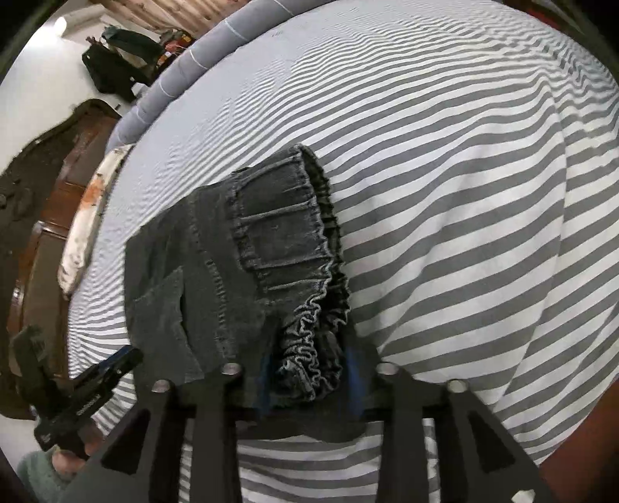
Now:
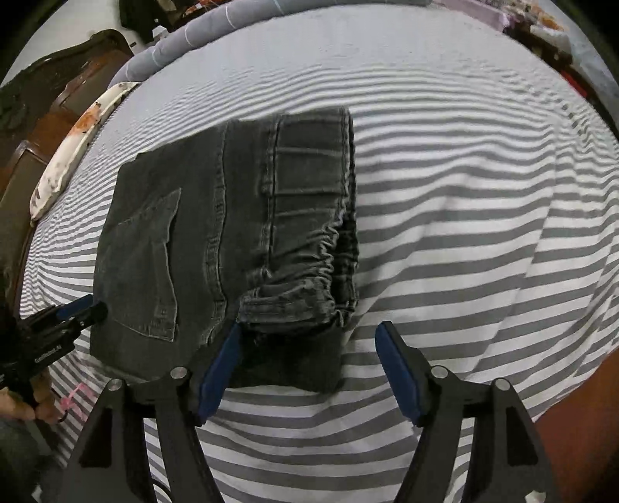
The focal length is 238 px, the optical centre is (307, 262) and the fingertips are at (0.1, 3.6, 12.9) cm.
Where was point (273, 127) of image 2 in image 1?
[232, 193]
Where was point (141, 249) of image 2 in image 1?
[162, 327]
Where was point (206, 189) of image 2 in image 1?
[201, 264]
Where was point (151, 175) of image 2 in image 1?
[147, 252]
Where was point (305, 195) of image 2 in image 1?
[289, 266]
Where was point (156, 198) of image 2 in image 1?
[161, 275]
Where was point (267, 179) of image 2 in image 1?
[246, 254]
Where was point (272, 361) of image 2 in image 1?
[295, 415]
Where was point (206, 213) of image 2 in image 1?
[208, 289]
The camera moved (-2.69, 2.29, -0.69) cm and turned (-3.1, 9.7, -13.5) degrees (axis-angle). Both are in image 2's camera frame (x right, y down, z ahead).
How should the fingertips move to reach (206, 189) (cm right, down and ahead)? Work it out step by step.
Match in image 1: (201, 264)
Lens distortion: large, but it has little effect on this depth
Corrected for the turn = (201, 264) rotated by (3.1, -9.7, 13.5) degrees = (152, 218)
Parallax in x = 152 − 206 = -54 px
Pixels from centre = 152 − 307 = -155 px
Depth = (focal length × move right − pixels from centre × move ahead) / parallax = (238 × (-2.69) − (-155) × (-0.69)) / (-54) = (-640.22 − 106.95) / (-54) = -747.17 / (-54) = 13.8 cm
Right of the camera ≈ -6.5 cm
Down from the camera ≈ -4.7 cm
Offset = (right, down, depth) − fingertips = (-6.5, -4.7, 13.8) − (0.1, 3.6, 12.9) = (-6.6, -8.3, 0.9) cm
Between the fingers? no
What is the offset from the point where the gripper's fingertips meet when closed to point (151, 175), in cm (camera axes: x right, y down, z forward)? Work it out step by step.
Match in image 1: (147, 252)
Lens distortion: too large to triangulate
Estimated depth ≈ 18.1 cm
Right of the camera ≈ -15.0 cm
Down from the camera ≈ -8.4 cm
Offset = (right, down, depth) − fingertips = (-15.0, -8.4, 18.1) − (0.1, 3.6, 12.9) = (-15.1, -12.0, 5.2) cm
Between the fingers? no
